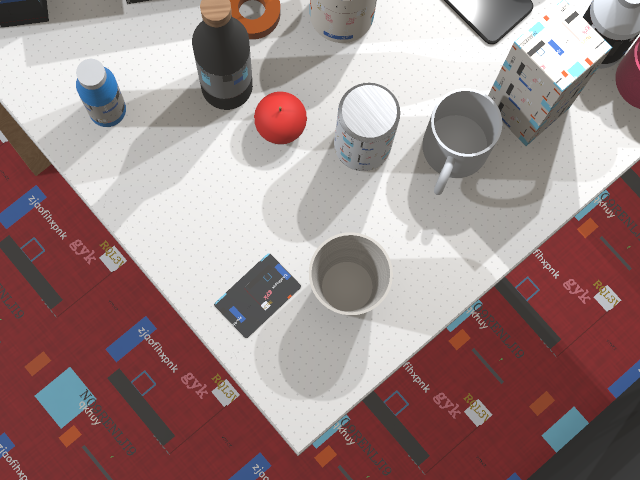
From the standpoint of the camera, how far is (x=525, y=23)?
4.782ft

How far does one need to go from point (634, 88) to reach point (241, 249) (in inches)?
18.92

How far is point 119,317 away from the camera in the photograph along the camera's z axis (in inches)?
89.91

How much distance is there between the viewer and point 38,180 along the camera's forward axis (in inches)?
91.91

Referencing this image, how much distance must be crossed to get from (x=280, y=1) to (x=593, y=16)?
1.188ft

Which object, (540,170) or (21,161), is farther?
(21,161)

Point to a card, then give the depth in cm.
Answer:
(257,295), 138.0 cm

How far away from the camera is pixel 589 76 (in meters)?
1.311

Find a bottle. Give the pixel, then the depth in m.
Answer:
(222, 56), 1.275 m

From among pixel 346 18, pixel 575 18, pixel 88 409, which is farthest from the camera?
pixel 88 409

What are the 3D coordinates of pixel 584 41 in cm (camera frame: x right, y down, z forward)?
(26.7, -20.0, 124.6)

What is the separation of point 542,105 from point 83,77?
1.586ft

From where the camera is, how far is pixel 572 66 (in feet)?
4.069

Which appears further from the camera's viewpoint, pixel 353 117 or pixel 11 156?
pixel 11 156

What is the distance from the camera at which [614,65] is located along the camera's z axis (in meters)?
1.449

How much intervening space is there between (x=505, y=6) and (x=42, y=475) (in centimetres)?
126.0

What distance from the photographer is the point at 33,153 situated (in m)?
2.234

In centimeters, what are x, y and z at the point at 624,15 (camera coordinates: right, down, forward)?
(32.7, -24.1, 132.7)

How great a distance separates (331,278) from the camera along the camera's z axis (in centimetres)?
138.3
